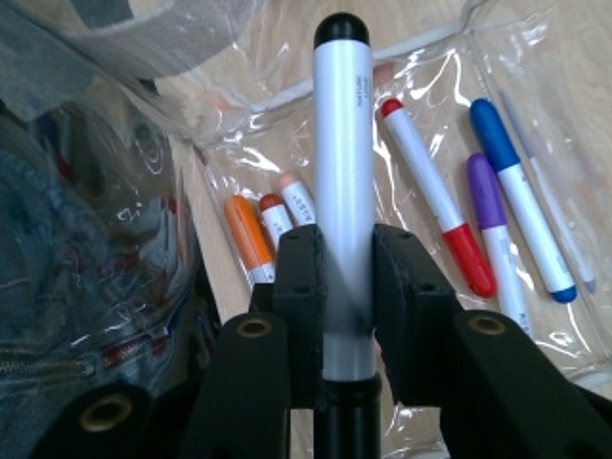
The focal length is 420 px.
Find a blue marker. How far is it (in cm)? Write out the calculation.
Position in the image: (488, 127)
Edge pixels: (476, 100), (567, 300)
Apparent size = sqrt((567 - 476)^2 + (300 - 100)^2) = 220 px
True size ≈ 13.3 cm
Distance from the camera = focal length * true size / apparent size = 420 * 13.3 / 220 = 25.4 cm
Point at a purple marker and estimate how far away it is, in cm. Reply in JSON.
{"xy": [490, 217], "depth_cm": 24.9}
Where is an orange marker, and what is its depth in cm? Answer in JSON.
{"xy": [245, 230], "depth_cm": 25.6}
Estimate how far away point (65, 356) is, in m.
0.256
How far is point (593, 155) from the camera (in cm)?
26.5
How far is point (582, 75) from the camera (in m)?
0.269
